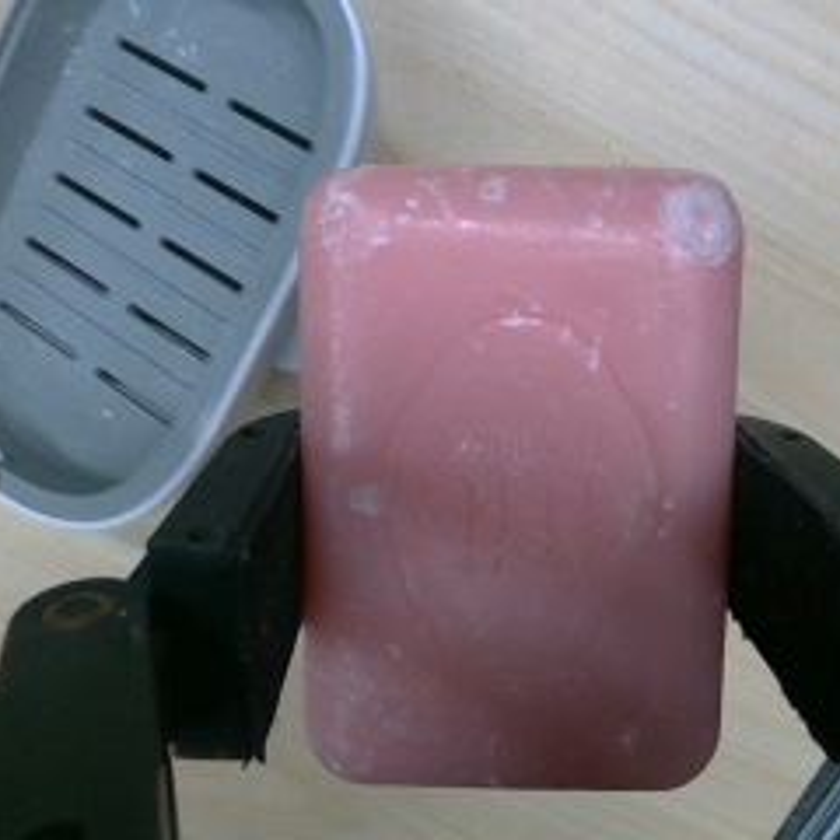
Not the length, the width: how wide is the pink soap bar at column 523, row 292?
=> 5 cm
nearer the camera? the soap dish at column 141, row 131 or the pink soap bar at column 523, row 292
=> the pink soap bar
